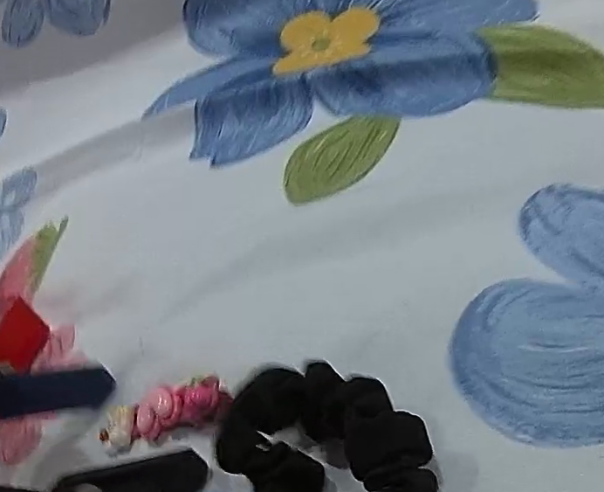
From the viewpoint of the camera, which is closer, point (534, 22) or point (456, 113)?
point (456, 113)

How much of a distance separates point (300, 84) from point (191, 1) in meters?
0.179

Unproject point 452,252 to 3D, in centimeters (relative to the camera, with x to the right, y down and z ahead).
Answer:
(5.5, 0.2, 19.2)

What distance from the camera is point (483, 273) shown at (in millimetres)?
179

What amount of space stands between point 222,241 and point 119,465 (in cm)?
12.6

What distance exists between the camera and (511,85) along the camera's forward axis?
10.66 inches

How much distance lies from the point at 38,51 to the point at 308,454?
1.617 feet

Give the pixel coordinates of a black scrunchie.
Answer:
(308, 450)

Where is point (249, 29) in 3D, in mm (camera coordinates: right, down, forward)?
(-48, -175, 409)

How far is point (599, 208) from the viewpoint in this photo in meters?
0.187

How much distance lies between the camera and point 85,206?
353mm

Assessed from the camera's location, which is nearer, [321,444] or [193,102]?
[321,444]

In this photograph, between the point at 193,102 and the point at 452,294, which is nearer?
the point at 452,294

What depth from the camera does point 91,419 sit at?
0.209 metres

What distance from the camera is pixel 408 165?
0.242m

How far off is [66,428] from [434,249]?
17.2 cm

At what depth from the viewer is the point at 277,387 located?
0.145 meters

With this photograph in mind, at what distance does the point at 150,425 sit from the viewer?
0.594 ft
